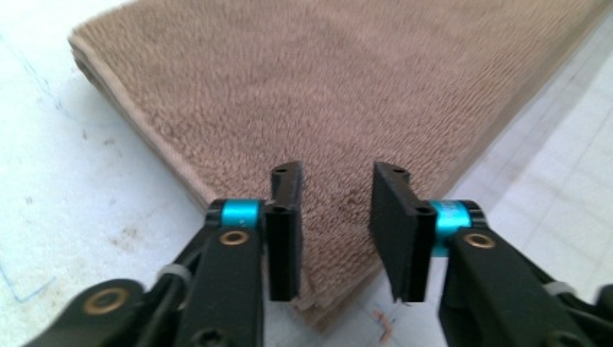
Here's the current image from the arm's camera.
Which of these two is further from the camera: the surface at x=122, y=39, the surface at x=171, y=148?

surface at x=122, y=39

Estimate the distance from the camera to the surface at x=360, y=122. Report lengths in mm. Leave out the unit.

127

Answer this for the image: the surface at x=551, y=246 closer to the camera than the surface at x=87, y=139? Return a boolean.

true

